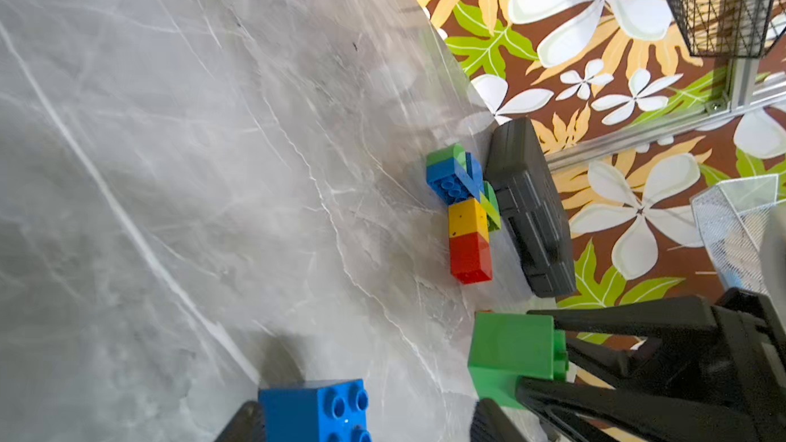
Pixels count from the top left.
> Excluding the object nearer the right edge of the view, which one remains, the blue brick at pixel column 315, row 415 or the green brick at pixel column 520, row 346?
the blue brick
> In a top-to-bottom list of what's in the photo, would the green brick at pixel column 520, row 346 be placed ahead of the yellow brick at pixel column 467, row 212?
no
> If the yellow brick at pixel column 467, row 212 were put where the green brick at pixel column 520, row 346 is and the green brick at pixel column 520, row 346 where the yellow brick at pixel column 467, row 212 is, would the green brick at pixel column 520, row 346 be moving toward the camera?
no
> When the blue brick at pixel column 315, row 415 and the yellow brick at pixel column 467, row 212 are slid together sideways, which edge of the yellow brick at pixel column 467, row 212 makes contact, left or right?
left
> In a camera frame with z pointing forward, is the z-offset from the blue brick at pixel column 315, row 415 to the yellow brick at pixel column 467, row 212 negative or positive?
positive
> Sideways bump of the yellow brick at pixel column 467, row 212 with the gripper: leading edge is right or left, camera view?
right
